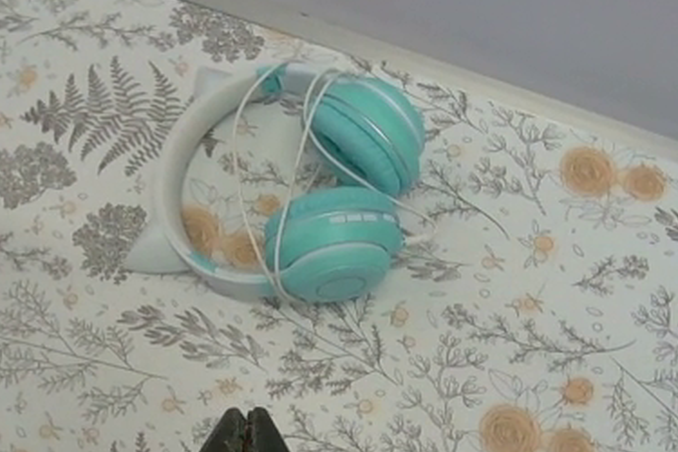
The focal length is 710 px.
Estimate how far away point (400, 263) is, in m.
0.508
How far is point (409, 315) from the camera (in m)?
0.499
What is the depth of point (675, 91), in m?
0.493
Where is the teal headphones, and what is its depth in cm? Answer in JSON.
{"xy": [333, 241], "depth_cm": 43.5}
